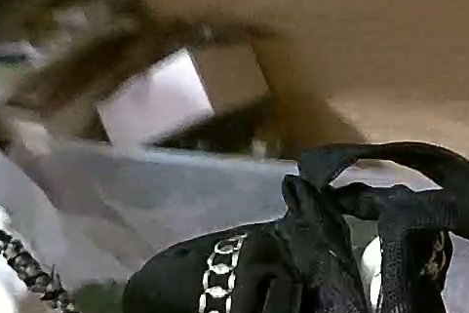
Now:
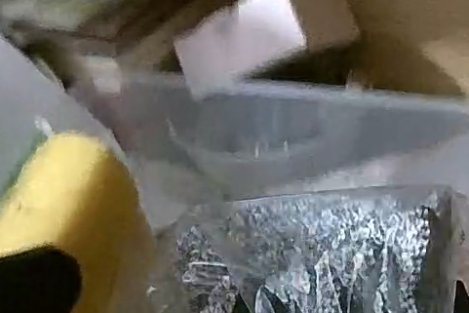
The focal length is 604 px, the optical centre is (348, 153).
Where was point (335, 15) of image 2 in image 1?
[243, 78]
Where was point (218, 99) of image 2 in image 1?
[136, 161]
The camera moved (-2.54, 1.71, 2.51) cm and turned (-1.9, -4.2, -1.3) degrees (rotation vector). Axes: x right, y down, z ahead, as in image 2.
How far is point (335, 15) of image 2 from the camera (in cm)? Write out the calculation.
Same point in image 1: (243, 78)
Lens distortion: small
Without the rotation = (243, 78) rotated by (1.9, 4.2, 1.3) degrees = (290, 57)
Shift in x = 290 − 335 = -45 px
Pixels from centre = 290 − 348 = -58 px
Depth = (focal length × move right − pixels from centre × move ahead) ÷ shift = (604 × (-2.54) − (-58) × 2.51) ÷ (-45) = (-1534.16 − (-145.58)) ÷ (-45) = -1388.58 ÷ (-45) = 30.9 cm
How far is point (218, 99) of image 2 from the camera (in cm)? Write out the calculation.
Same point in image 1: (136, 161)
Lens distortion: too large to triangulate
Depth by eye ≈ 26.5 cm
